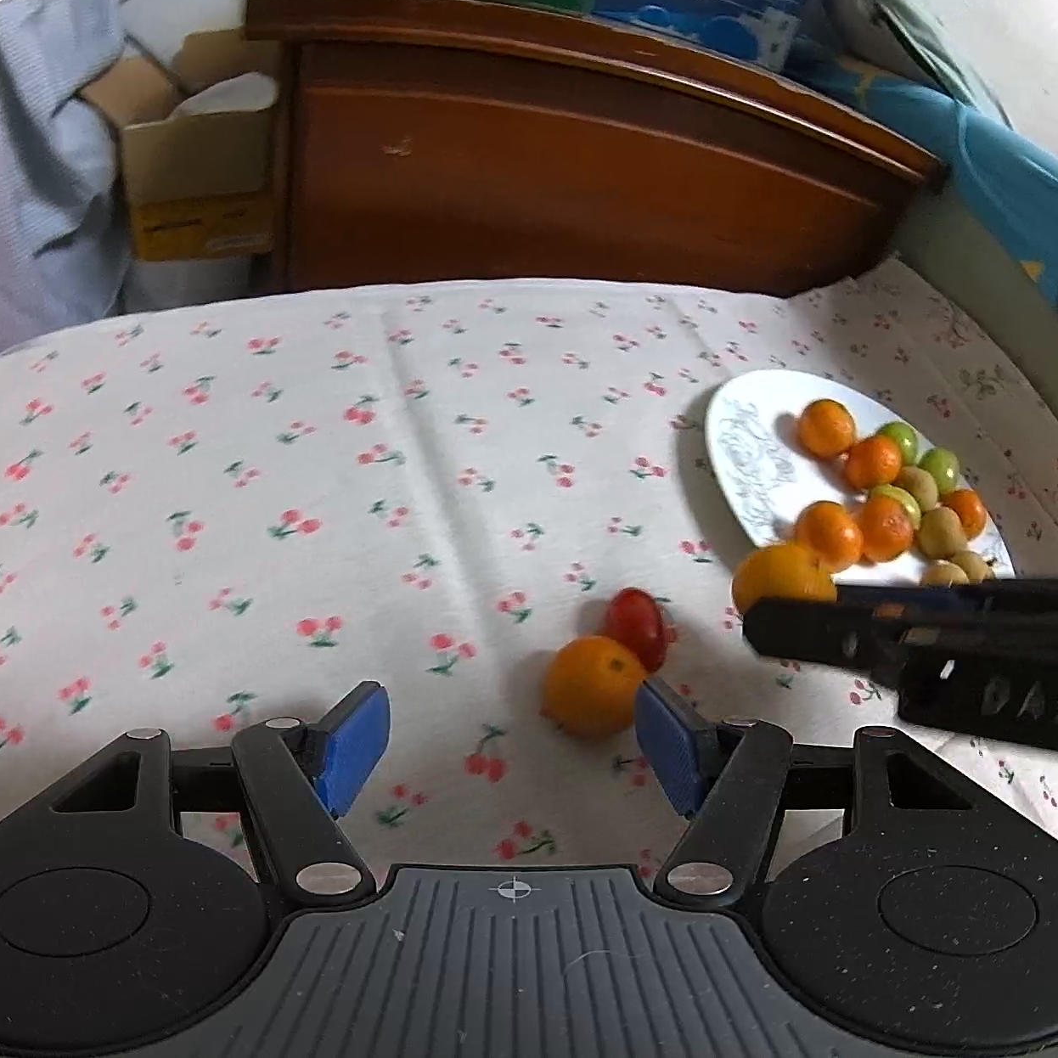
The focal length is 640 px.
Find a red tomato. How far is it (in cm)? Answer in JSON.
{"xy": [634, 622], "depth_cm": 20.9}
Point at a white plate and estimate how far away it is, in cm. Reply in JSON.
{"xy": [767, 477], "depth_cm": 28.9}
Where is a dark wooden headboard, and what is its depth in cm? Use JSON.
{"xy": [451, 139], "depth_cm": 31.8}
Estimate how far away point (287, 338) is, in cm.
28.4
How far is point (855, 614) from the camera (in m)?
0.144
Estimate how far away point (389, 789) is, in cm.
17.2
